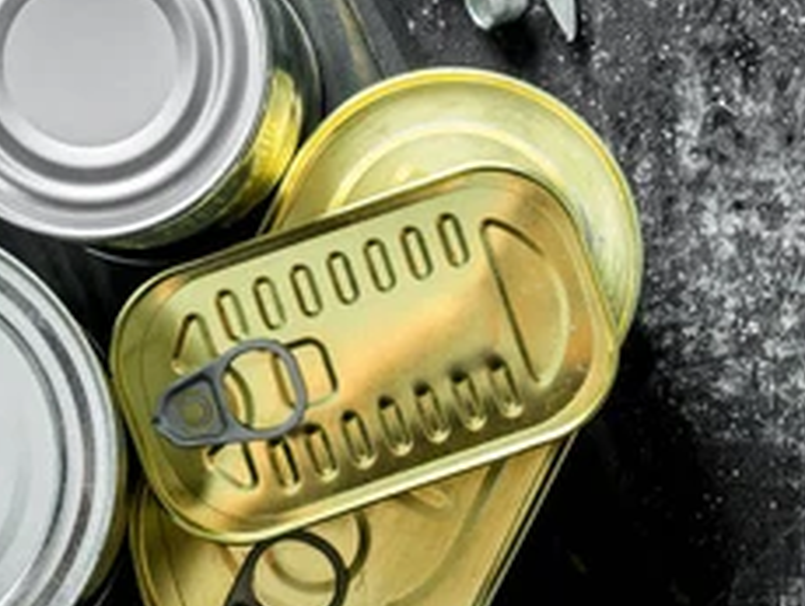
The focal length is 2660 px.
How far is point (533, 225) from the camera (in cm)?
55.6
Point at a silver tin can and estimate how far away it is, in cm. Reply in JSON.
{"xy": [110, 68], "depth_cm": 56.5}
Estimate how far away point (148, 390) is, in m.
0.547
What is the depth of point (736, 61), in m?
0.750
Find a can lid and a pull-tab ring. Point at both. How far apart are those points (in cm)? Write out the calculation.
Can lid: pixel (365, 355), depth ≈ 54.9 cm
Pull-tab ring: pixel (211, 411), depth ≈ 53.9 cm
Difference in the image plane ≈ 3.2 cm
Depth difference = 54.9 − 53.9 = 1.0 cm
Total distance = √(difference in the image plane² + depth difference²) = √(3.2² + 1.0²) = 3.4 cm
